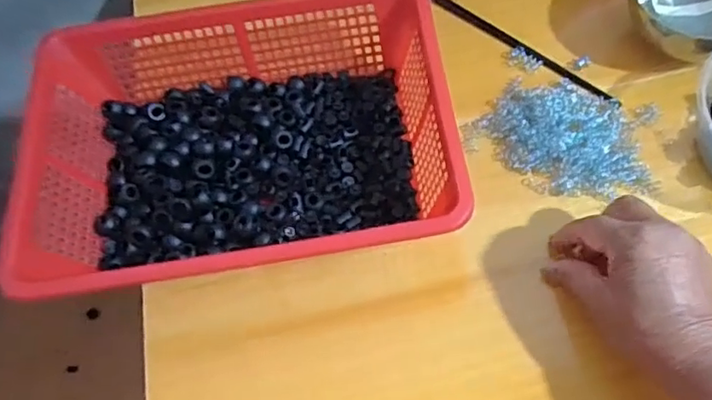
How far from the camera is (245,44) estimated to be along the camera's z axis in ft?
1.630

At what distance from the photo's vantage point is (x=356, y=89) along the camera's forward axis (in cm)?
50.1

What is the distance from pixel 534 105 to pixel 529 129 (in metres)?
0.021

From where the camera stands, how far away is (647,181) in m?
0.426

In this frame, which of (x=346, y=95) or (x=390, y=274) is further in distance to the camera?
(x=346, y=95)

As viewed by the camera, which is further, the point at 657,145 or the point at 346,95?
the point at 346,95

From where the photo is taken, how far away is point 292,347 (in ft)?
1.323

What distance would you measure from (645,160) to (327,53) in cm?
27.4

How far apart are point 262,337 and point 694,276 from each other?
281mm

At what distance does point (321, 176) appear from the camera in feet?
1.512

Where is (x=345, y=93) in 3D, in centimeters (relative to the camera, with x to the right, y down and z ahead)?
(-0.7, -8.9, 50.1)

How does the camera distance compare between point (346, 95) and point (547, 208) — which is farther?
point (346, 95)

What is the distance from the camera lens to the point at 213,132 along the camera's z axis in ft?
1.600

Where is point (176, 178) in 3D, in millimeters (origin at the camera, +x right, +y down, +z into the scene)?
(-135, -15, 465)

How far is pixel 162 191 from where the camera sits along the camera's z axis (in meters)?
0.460

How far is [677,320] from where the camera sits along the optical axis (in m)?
0.308

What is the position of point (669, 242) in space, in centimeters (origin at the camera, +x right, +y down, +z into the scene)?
(18.8, 2.5, 32.9)

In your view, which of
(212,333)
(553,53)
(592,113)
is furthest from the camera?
(553,53)

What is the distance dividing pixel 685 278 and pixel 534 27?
0.938 ft

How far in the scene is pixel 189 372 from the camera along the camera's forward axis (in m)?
0.393

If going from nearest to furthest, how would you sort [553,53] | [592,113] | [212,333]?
1. [212,333]
2. [592,113]
3. [553,53]

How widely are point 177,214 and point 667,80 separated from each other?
40.4cm

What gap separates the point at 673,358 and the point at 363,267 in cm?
22.1
